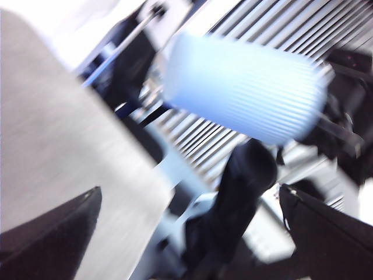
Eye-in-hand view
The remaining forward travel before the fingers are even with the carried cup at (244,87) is 9.2cm.
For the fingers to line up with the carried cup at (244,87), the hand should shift 4.2cm to the right.
